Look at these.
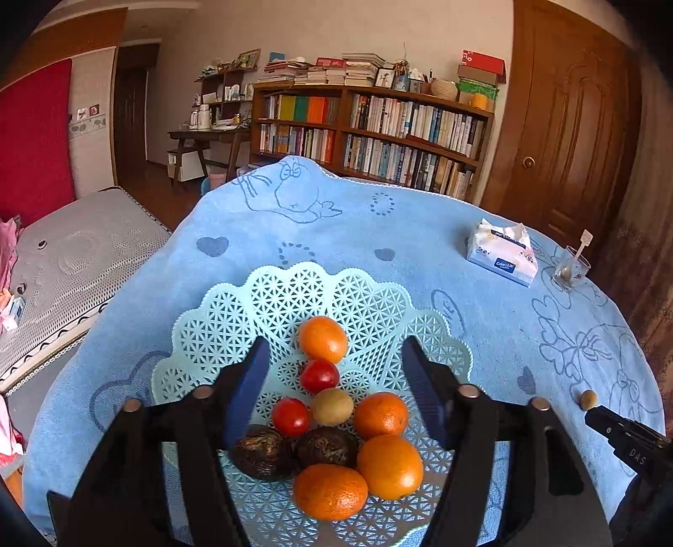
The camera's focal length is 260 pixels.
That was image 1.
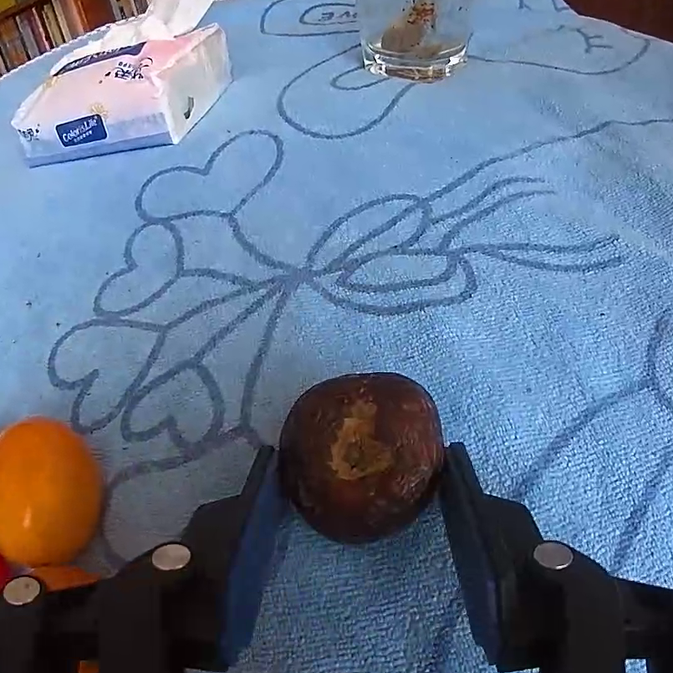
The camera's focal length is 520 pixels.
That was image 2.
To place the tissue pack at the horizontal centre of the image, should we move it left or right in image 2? right
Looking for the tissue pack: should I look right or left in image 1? right
